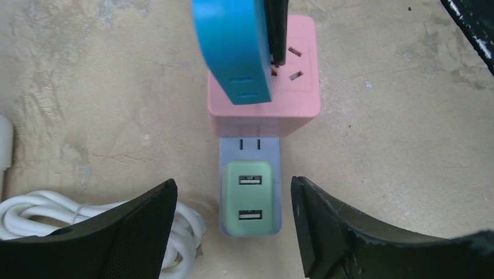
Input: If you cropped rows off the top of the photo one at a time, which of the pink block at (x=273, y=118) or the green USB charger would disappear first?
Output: the pink block
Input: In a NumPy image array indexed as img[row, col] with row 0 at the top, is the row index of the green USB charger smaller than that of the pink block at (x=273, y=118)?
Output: no
